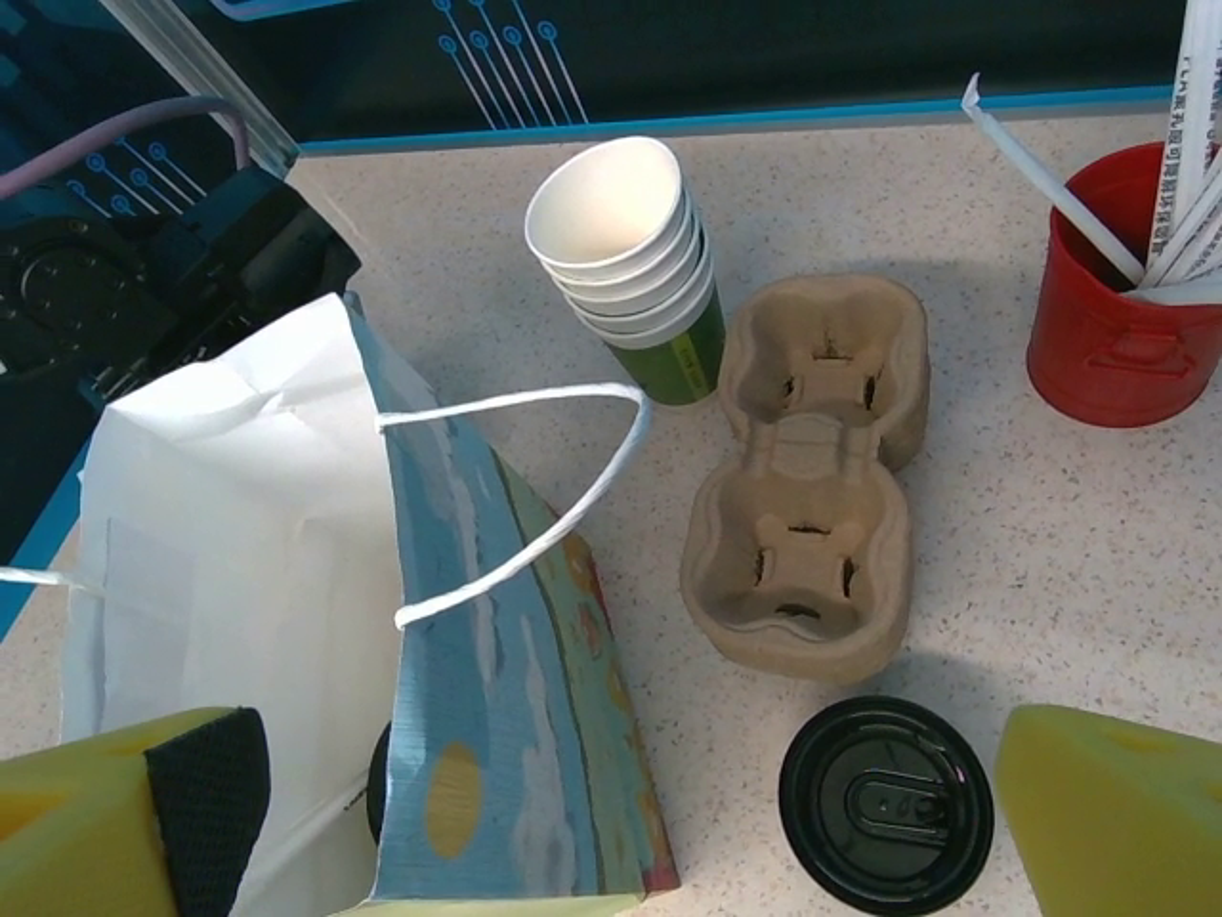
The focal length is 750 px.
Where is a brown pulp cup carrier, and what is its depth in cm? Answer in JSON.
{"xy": [795, 577], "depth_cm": 39.0}
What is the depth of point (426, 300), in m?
0.671
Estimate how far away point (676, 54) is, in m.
0.623
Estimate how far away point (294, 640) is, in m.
0.357
